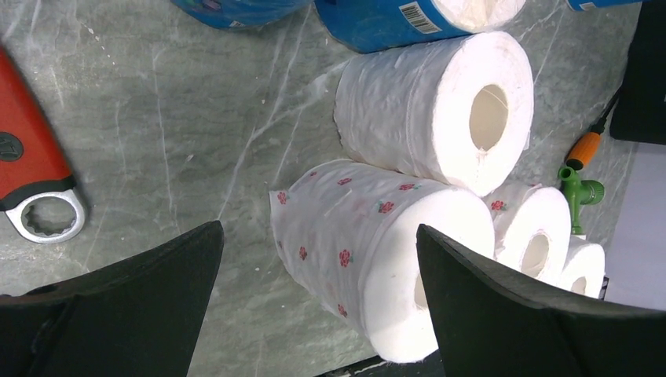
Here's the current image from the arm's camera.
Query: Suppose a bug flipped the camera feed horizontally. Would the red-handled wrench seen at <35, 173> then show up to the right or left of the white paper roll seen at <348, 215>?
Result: right
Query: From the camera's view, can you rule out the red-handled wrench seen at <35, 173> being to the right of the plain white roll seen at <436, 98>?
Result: yes
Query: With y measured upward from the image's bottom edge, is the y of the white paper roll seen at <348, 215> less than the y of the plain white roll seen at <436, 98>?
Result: yes
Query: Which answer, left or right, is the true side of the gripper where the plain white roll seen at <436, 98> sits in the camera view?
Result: right
